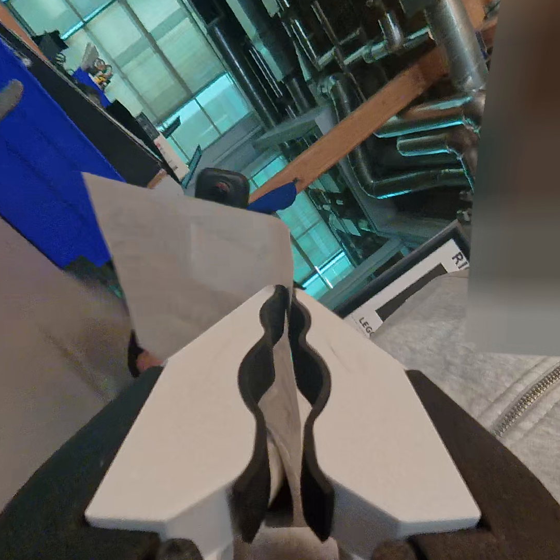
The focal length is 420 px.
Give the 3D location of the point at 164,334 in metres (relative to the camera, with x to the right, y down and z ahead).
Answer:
(-0.044, 0.022, 0.159)

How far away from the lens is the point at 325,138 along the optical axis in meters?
2.955

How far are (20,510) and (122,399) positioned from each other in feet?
0.086

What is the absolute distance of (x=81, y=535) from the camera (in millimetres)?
59

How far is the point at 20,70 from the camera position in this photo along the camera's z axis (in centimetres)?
34.7

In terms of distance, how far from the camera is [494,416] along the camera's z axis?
222 mm

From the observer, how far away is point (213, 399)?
85 mm

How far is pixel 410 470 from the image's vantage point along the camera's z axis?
0.068 metres

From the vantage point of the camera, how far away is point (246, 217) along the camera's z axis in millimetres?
139

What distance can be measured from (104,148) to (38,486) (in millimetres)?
419

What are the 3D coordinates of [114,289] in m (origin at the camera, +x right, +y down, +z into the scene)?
(-0.204, 0.015, 0.526)

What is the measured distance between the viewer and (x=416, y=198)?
438.2 centimetres

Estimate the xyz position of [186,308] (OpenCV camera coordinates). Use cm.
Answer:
(-3.4, 1.1, 15.4)

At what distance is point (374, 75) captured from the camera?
13.402 ft
